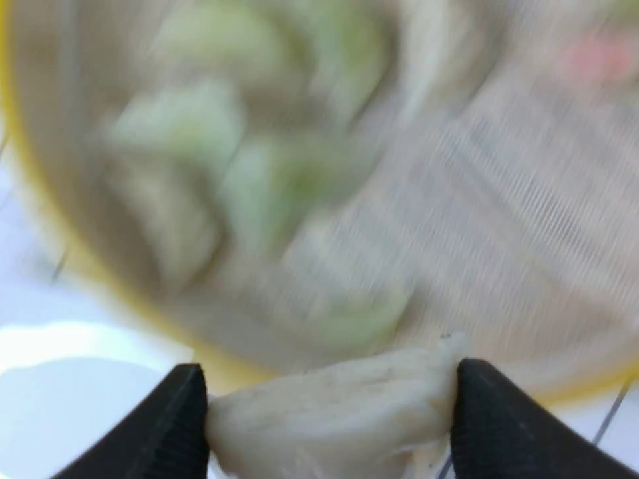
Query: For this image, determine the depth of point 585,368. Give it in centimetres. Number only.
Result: 21
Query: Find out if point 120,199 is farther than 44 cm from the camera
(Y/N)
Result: N
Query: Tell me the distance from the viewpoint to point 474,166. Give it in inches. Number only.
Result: 9
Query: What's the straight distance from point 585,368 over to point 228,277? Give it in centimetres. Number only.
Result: 13
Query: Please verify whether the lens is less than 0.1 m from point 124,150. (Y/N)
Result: N
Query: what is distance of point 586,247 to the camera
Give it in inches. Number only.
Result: 9
